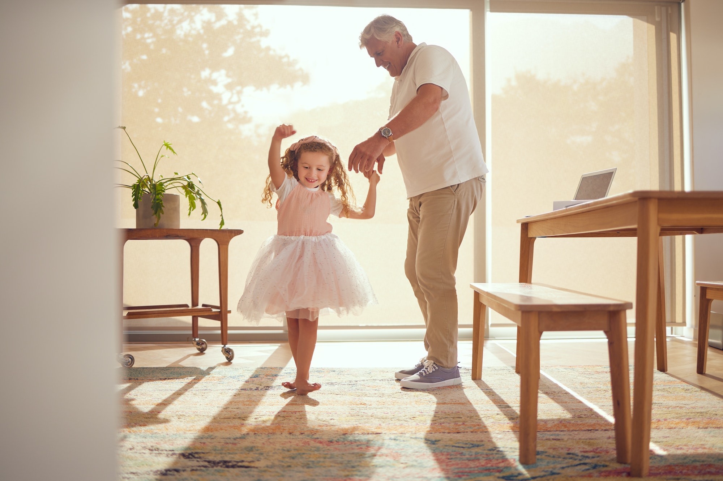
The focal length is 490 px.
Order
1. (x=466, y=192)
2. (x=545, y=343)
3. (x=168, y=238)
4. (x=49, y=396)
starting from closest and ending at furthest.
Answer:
(x=49, y=396), (x=466, y=192), (x=168, y=238), (x=545, y=343)

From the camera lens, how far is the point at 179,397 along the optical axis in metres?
1.77

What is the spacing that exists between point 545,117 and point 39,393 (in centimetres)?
323

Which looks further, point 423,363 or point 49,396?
point 423,363

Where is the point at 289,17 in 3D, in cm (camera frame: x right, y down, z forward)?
(-46, -140, 310)

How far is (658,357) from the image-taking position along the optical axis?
216 centimetres

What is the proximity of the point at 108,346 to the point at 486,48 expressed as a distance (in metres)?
3.16

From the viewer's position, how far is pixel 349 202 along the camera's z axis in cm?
204

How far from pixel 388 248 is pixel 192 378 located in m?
1.52

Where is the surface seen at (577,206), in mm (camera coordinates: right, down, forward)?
(621, -98, 1423)

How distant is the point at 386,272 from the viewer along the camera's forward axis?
3.18 meters

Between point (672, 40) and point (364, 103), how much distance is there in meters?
2.06

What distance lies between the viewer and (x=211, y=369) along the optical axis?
2244 mm

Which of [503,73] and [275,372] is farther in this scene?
[503,73]

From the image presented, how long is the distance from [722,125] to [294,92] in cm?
269

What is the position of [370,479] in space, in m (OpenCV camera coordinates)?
(0.02, 0.53, 1.09)

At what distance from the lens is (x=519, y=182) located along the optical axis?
3.18 meters

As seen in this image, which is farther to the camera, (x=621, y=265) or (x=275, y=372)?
(x=621, y=265)

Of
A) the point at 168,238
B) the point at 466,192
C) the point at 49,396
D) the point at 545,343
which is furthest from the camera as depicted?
the point at 545,343

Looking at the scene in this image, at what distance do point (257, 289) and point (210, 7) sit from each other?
2140 millimetres

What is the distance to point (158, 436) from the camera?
4.49ft

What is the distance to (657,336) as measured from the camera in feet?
7.17

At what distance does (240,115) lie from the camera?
3.08 meters
